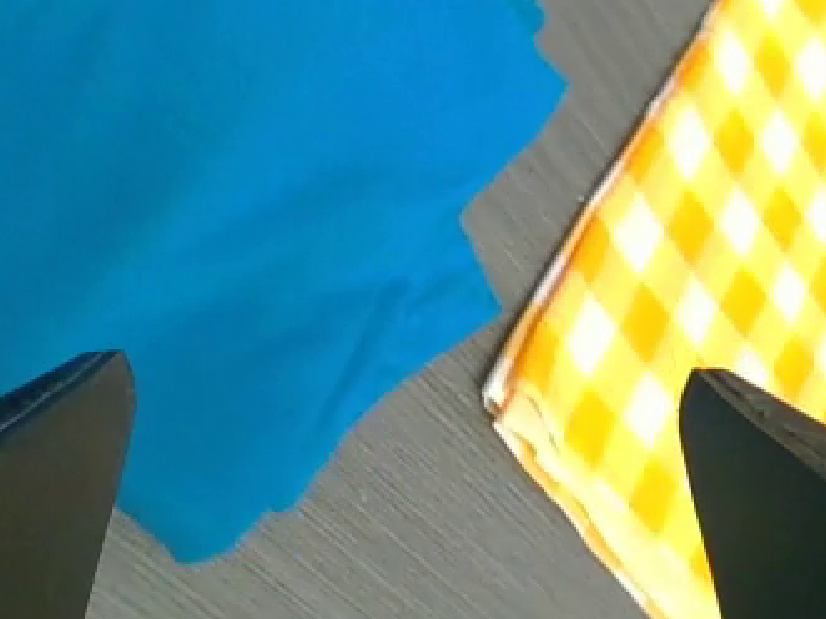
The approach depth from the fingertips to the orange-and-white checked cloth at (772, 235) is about two hundred twenty-three millimetres.
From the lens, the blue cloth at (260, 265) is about two hundred sixty-eight millimetres away.
